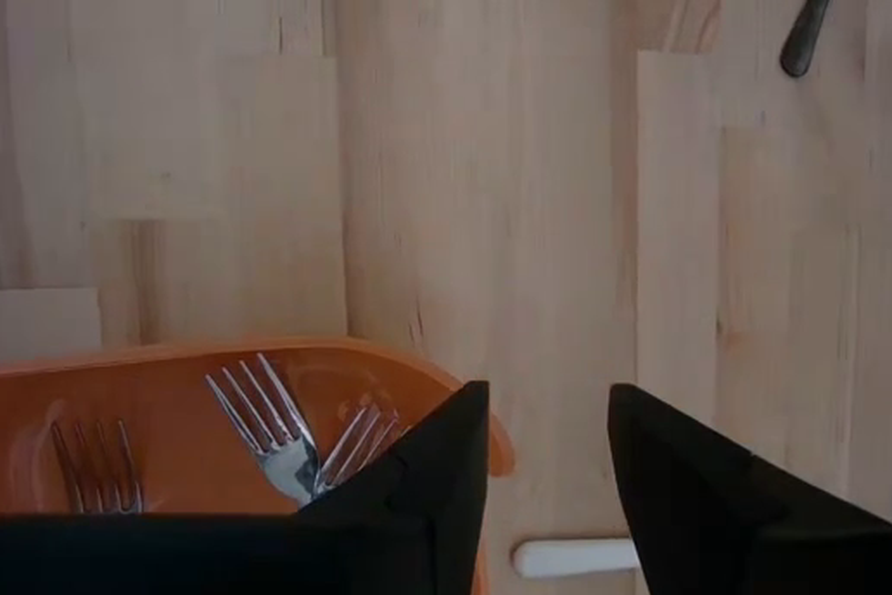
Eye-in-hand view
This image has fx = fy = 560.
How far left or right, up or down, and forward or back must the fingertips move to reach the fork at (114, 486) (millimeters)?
Left: 165 millimetres, then down: 81 millimetres, then forward: 84 millimetres
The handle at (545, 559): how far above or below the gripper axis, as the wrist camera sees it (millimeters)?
Down: 148 millimetres
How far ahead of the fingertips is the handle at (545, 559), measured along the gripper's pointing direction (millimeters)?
119 millimetres
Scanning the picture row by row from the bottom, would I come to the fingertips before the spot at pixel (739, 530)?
No
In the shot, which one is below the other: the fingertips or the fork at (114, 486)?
The fork at (114, 486)
